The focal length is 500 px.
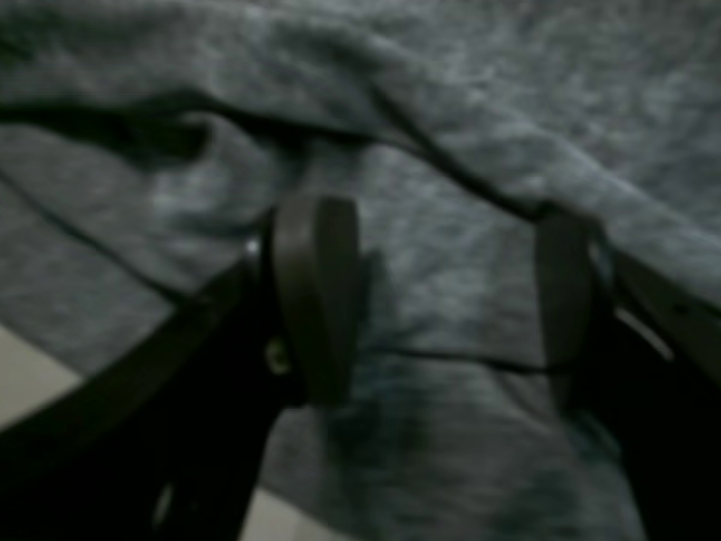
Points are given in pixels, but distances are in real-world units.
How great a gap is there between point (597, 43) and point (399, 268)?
0.225 ft

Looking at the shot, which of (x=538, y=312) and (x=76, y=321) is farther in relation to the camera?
(x=76, y=321)

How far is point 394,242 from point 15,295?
0.099 metres

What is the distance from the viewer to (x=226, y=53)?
11.4 cm

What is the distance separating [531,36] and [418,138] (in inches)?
1.54

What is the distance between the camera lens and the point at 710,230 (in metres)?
0.090

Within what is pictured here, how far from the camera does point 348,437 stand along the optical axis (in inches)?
4.21

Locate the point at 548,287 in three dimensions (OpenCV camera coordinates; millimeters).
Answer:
(37, 3, 93)

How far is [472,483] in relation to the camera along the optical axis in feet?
0.311

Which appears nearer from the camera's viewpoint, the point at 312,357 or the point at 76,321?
the point at 312,357

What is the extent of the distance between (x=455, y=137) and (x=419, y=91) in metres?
0.012

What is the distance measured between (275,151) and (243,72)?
18 mm

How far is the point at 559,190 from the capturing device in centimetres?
9.7

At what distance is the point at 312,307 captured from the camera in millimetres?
82

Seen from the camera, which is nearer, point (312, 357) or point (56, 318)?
point (312, 357)

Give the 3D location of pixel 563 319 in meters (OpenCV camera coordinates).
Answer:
(0.038, 0.009, 0.087)

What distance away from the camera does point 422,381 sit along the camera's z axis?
0.103 m

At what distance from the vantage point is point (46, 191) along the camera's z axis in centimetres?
13.5

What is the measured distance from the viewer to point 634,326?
0.234 feet

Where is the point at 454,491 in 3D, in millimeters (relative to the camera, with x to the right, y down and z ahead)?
(19, 44, 96)

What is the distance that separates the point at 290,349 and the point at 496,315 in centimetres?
4.2
